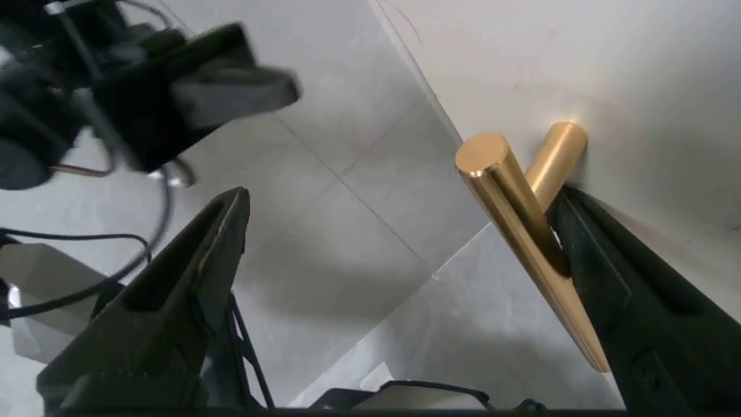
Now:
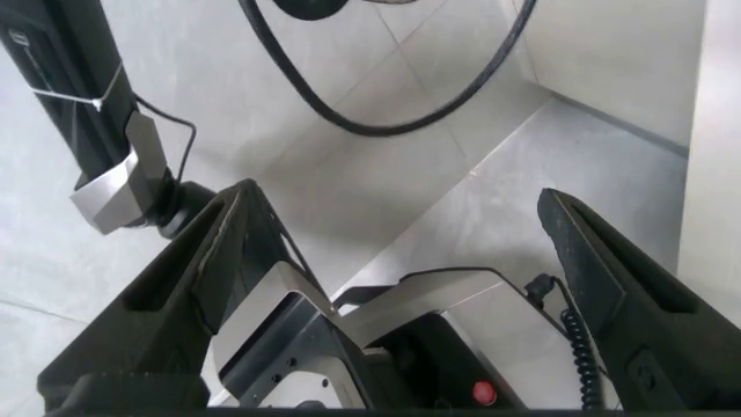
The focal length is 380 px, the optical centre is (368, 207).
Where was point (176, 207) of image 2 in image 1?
hidden
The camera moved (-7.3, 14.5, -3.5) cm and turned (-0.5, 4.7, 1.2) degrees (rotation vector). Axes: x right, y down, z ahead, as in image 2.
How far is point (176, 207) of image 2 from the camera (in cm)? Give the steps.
Same point in image 1: hidden, so can't triangulate
Depth by eye ≈ 47.0 cm
